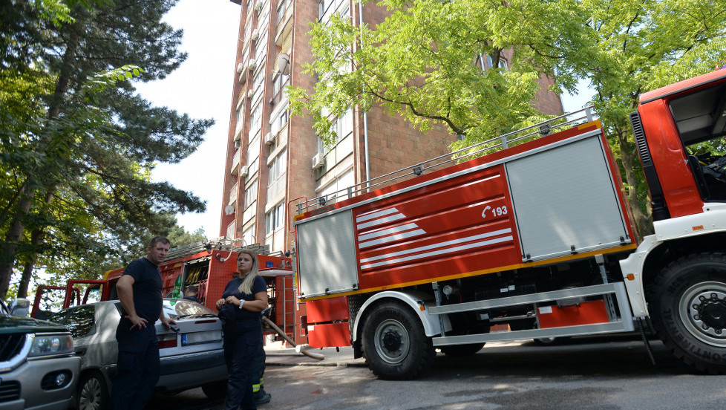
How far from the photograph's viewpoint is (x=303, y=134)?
803 inches

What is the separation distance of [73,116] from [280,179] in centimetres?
1339

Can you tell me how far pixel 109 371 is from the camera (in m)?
4.63

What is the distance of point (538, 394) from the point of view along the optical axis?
406 centimetres

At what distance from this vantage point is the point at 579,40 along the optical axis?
32.1 ft

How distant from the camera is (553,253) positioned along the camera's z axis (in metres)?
4.83

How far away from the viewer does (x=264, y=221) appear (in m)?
23.7

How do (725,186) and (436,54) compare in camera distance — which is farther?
(436,54)

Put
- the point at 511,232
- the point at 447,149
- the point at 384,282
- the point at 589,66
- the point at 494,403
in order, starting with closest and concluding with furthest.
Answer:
1. the point at 494,403
2. the point at 511,232
3. the point at 384,282
4. the point at 589,66
5. the point at 447,149

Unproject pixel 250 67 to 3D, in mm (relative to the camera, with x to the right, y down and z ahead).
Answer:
(-8681, -10585, 32083)

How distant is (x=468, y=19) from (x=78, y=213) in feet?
40.7

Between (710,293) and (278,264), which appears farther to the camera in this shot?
(278,264)

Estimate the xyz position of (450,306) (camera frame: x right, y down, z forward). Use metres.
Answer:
(1.16, 1.33, 5.46)

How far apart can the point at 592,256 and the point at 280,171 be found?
18.9 metres

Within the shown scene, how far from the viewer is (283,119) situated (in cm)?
2297

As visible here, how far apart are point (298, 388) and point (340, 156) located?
41.5 ft

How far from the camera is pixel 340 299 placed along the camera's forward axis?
656 centimetres

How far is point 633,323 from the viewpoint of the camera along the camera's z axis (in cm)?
434

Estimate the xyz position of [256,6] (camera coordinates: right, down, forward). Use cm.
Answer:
(-838, -1563, 3263)

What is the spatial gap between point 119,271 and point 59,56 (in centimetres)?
674

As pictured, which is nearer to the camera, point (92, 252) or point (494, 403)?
point (494, 403)

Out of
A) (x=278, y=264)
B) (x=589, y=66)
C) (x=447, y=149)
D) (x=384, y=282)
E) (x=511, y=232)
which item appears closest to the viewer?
(x=511, y=232)

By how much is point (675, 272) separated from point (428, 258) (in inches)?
108
